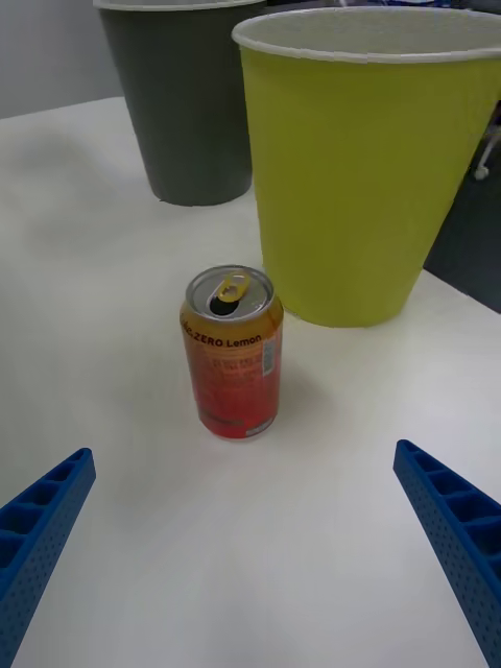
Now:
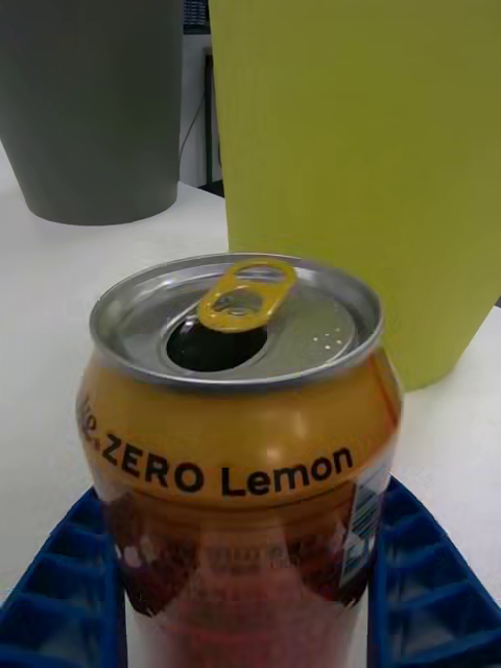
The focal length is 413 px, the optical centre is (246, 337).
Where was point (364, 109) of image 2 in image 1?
[305, 178]
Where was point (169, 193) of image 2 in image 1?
[245, 184]
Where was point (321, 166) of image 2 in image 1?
[291, 200]
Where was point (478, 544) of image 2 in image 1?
[356, 398]
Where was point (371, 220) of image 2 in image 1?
[316, 228]
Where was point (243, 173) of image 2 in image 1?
[262, 196]
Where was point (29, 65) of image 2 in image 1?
[160, 108]
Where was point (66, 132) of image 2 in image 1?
[178, 146]
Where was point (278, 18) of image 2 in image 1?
[269, 136]
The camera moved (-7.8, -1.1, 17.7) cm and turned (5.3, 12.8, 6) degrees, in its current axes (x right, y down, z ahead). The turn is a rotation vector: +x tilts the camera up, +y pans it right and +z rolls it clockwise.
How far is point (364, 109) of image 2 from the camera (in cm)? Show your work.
Same point in image 1: (305, 178)
Lens distortion: small
With the camera's turn undone = (305, 178) rotated by (-5.3, -12.8, -6) degrees = (198, 221)
Parallax in x = 198 − 364 = -166 px
Pixels from centre = 198 − 246 = -48 px
Depth = (focal length × move right − pixels from centre × move ahead) / parallax = (413 × (-7.8) − (-48) × 17.7) / (-166) = (-3221.4 − (-849.6)) / (-166) = -2371.8 / (-166) = 14.3 cm
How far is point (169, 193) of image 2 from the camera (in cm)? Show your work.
Same point in image 1: (245, 184)
Lens distortion: small
With the camera's turn undone = (245, 184) rotated by (-5.3, -12.8, -6) degrees = (138, 228)
Parallax in y = 228 − 193 = 35 px
Pixels from centre = 228 − 337 = -109 px
Depth = (focal length × move down − pixels from centre × move ahead) / parallax = (413 × (-1.1) − (-109) × 17.7) / 35 = (-454.3 − (-1929.3)) / 35 = 1475 / 35 = 42.1 cm
